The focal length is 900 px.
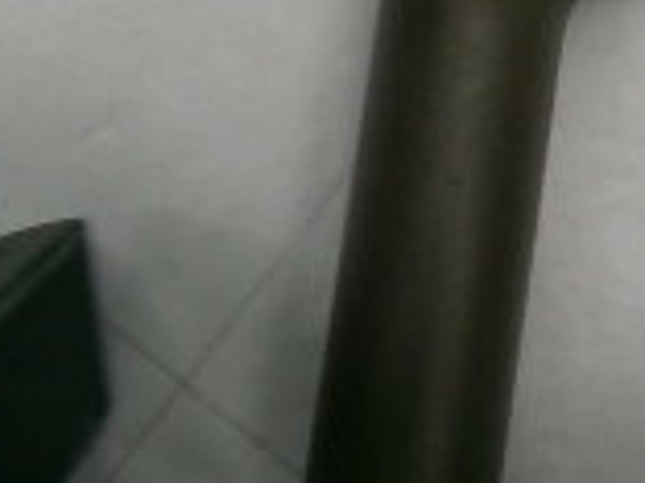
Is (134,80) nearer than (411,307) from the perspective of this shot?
No

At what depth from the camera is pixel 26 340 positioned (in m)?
0.07

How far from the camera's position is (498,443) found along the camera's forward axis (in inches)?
3.13

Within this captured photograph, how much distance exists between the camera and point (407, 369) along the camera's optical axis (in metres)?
0.08

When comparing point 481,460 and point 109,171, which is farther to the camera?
point 109,171

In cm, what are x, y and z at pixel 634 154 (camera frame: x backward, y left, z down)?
(-9.6, -3.5, -1.0)

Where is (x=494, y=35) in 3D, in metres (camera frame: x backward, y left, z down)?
(-0.086, -0.017, -0.020)

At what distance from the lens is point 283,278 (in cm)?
10.1

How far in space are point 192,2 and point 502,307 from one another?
1.96 inches

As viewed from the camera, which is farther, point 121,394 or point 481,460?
point 121,394

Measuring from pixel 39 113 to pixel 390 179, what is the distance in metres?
0.04

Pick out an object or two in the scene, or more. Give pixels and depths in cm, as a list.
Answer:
- comb handle (436, 344): 8.2 cm

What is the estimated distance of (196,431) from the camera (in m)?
0.10

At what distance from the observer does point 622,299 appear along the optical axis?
96mm

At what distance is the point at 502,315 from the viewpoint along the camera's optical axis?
0.08 m

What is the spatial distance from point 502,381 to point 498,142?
0.02 meters

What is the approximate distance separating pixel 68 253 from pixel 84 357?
1.0cm

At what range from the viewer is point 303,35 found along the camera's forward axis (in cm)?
10.1
